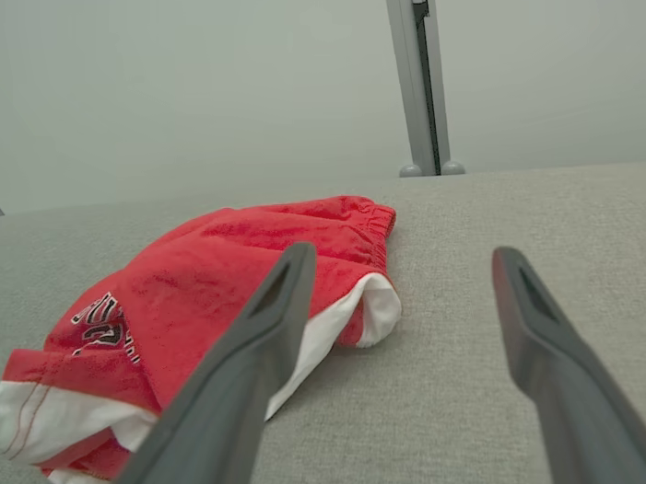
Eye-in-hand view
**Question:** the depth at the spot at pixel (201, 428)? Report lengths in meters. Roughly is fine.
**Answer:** 0.07 meters.

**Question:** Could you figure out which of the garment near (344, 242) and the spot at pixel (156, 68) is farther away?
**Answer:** The spot at pixel (156, 68).

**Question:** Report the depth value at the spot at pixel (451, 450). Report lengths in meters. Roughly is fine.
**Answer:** 0.20 meters.

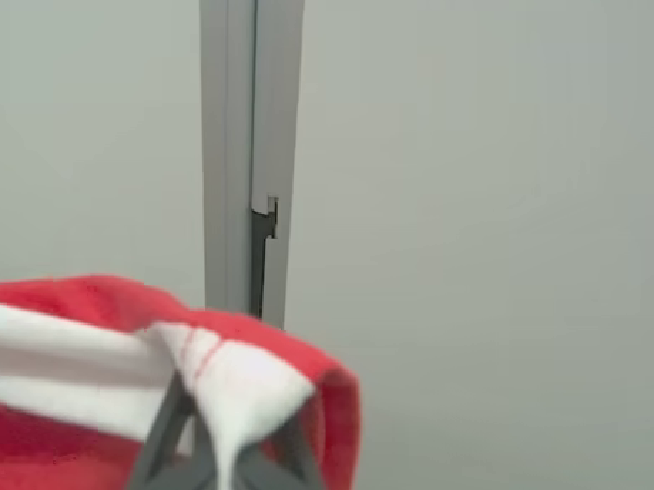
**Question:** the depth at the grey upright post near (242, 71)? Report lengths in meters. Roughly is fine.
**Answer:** 0.51 meters.

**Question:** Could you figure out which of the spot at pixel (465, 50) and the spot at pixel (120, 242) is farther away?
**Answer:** The spot at pixel (120, 242).

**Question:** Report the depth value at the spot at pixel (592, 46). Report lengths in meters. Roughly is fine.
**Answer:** 0.47 meters.

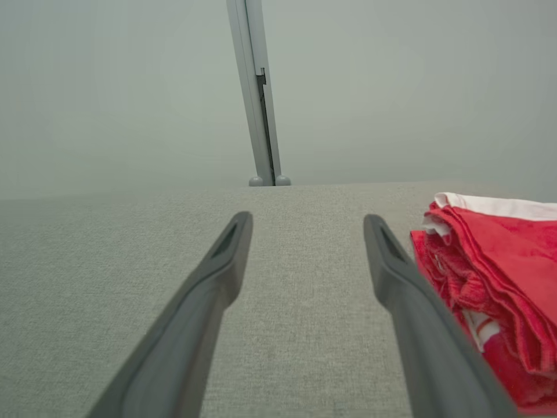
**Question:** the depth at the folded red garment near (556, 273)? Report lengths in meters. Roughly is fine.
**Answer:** 0.17 meters.

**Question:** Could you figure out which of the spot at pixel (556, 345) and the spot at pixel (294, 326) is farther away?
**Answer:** The spot at pixel (294, 326).

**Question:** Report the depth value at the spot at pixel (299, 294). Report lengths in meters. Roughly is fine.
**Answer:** 0.25 meters.

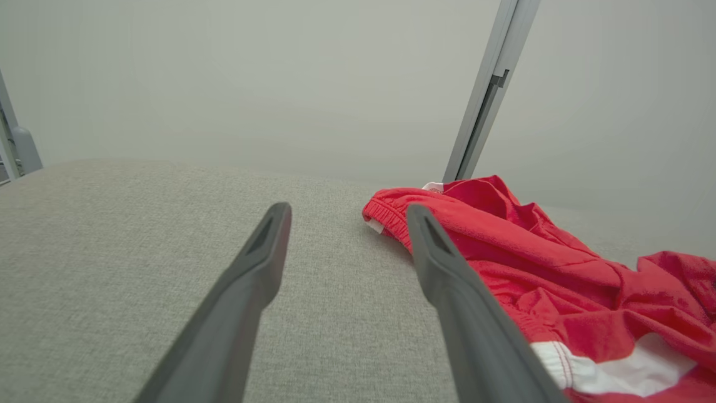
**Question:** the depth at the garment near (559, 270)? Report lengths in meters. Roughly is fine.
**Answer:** 0.22 meters.

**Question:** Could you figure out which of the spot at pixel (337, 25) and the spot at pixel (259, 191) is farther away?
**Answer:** The spot at pixel (337, 25).

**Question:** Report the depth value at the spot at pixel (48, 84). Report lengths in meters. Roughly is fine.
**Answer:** 0.61 meters.

